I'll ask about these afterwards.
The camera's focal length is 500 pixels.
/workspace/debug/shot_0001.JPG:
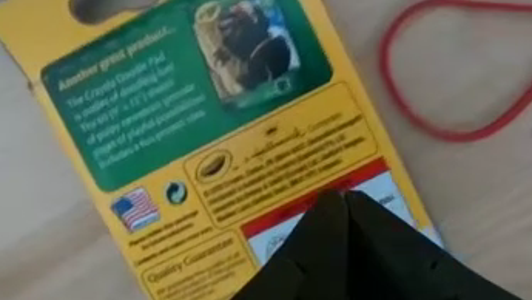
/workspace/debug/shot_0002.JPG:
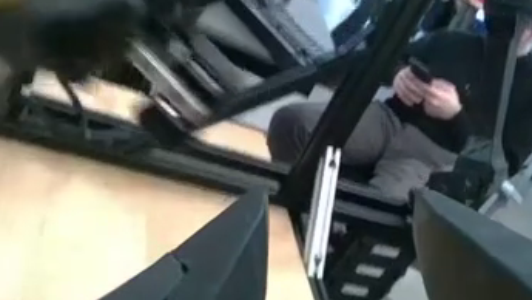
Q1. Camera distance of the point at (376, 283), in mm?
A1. 760 millimeters.

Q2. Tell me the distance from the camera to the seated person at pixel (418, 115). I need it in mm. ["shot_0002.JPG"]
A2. About 1529 millimeters from the camera.

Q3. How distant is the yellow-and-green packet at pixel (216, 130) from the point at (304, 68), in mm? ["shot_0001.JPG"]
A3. approx 24 millimeters

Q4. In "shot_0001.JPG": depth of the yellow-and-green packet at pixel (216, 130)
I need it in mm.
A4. 114 millimeters, roughly.

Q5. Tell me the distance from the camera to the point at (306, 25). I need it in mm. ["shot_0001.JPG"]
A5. Around 108 millimeters.

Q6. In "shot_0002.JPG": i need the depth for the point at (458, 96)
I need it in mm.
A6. The point at (458, 96) sits about 1494 millimeters away.

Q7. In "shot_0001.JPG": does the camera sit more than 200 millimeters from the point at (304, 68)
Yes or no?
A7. No.

